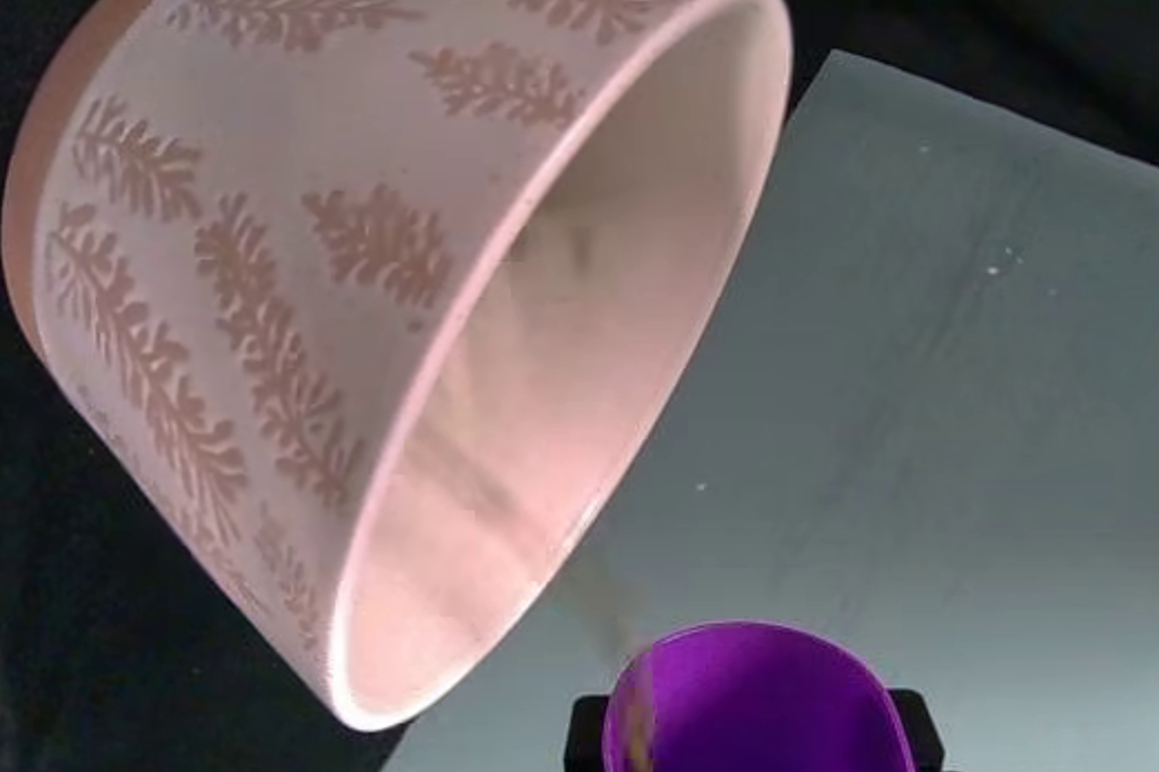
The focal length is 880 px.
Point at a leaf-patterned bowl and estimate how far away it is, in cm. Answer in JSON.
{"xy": [314, 293], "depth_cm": 9.4}
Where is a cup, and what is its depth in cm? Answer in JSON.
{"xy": [756, 770], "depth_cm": 16.4}
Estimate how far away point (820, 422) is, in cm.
79.7
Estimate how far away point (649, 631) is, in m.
0.754
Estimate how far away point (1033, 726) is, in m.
0.727
